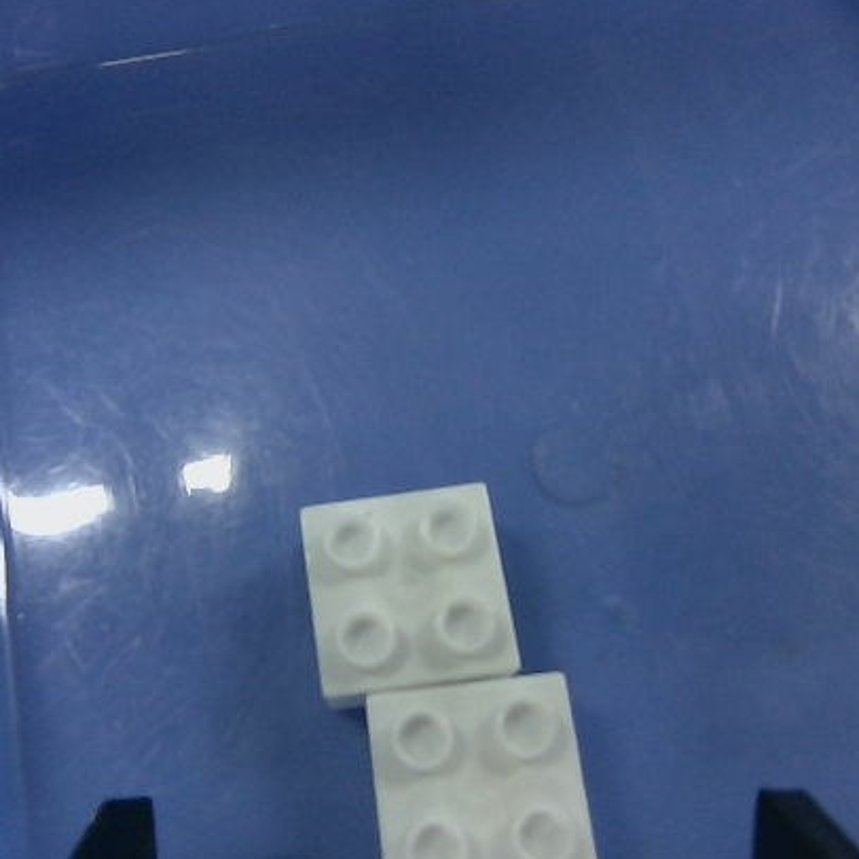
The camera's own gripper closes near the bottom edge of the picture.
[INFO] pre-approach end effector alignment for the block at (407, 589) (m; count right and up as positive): (-0.007, 0.036)
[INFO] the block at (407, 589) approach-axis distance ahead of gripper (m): 0.007
